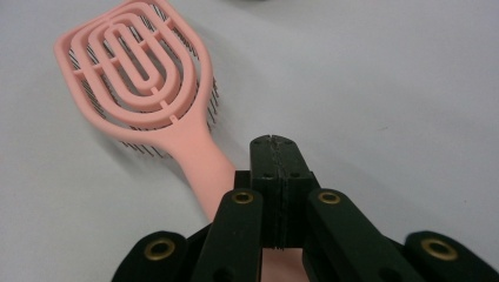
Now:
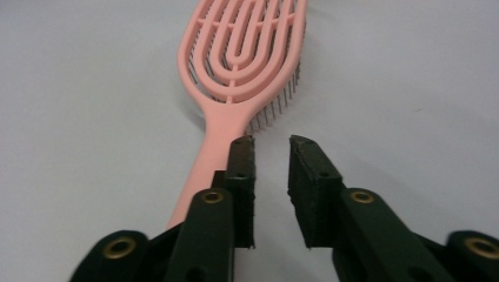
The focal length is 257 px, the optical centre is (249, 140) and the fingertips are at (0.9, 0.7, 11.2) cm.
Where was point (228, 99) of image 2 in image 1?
[172, 118]
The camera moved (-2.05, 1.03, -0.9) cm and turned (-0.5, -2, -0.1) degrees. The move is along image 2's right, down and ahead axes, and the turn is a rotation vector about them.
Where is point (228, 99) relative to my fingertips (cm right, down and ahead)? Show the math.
Same point in image 1: (172, 118)
Lens distortion: small
Without the rotation = (172, 118) rotated by (0.5, 2, 0.1) degrees = (182, 116)
Shift in x = 182 − 228 = -46 px
Pixels from centre = 182 − 249 = -67 px
Depth = (focal length × move right − pixels from centre × move ahead) ÷ shift = (257 × (-2.05) − (-67) × (-0.9)) ÷ (-46) = (-526.85 − 60.3) ÷ (-46) = -587.15 ÷ (-46) = 12.8 cm
Right of the camera = (x − centre x) × depth ÷ focal length = (228 − 249) × 12.8 ÷ 257 = -1.0 cm
Down from the camera = (y − centre y) × depth ÷ focal length = (99 − 140) × 12.8 ÷ 257 = -2.0 cm
From the fingertips = (right, down, depth) − fingertips = (-1.0, -2.0, 12.8) − (0.9, 0.7, 11.2) = (-1.9, -2.7, 1.6) cm
Would the fingertips close on that exact spot? no
